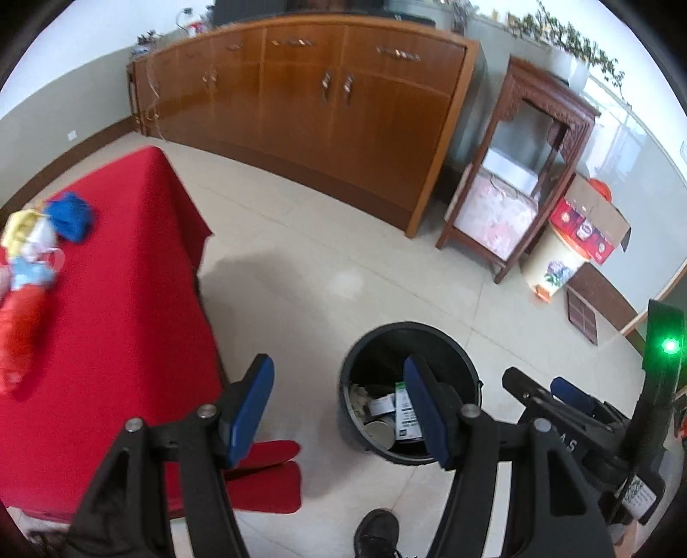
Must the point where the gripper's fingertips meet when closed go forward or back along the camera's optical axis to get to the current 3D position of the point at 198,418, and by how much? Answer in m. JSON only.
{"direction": "back", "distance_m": 0.062}

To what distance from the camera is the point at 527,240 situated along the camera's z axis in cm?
70.0

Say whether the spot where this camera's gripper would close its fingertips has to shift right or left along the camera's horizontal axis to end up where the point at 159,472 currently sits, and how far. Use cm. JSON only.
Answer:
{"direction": "left", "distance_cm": 5.8}

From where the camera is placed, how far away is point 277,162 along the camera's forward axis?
1.07 m

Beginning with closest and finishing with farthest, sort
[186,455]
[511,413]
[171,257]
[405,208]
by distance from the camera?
[186,455]
[171,257]
[511,413]
[405,208]

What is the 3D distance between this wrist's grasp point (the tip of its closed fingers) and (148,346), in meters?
0.13

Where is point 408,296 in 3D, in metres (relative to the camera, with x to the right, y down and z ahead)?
(0.225, 0.013, 0.792)

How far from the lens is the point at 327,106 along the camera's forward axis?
2.507 ft

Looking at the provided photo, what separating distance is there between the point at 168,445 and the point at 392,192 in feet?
3.14

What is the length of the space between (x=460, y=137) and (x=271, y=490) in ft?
4.31

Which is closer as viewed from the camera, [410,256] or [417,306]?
[417,306]

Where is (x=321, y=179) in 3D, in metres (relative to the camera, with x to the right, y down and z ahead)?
(-0.060, -0.468, 1.020)

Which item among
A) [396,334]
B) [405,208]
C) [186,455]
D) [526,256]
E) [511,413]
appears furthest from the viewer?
[526,256]

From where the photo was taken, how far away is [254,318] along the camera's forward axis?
0.67 meters

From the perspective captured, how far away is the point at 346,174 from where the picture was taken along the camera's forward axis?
0.94m

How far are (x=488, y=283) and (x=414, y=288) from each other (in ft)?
1.10

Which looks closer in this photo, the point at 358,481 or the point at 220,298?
the point at 358,481

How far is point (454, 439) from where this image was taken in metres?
0.07

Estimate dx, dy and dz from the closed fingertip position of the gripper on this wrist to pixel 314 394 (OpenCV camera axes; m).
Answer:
(-0.049, 0.201, 0.443)

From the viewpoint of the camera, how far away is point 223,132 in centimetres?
109.6

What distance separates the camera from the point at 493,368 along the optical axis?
2.182 feet

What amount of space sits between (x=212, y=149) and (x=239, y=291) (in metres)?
1.07

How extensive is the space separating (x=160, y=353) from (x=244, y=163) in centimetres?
131.2

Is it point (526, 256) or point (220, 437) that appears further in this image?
point (526, 256)

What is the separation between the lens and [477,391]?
0.37 metres

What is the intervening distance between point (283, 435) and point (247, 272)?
1.573 ft

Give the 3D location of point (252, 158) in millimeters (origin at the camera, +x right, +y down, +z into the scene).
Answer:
(-411, -664, 1133)
